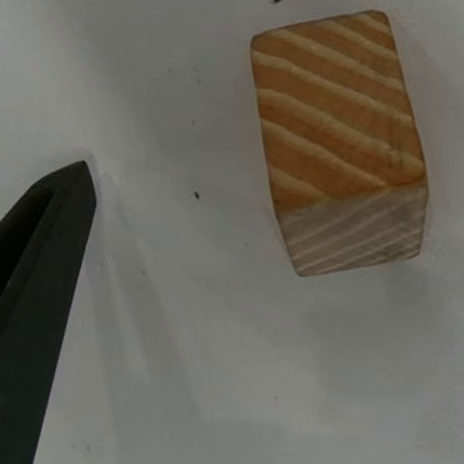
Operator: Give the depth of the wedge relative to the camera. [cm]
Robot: 11.3
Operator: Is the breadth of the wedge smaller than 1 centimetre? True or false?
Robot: false
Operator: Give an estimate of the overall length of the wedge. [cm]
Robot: 4.7
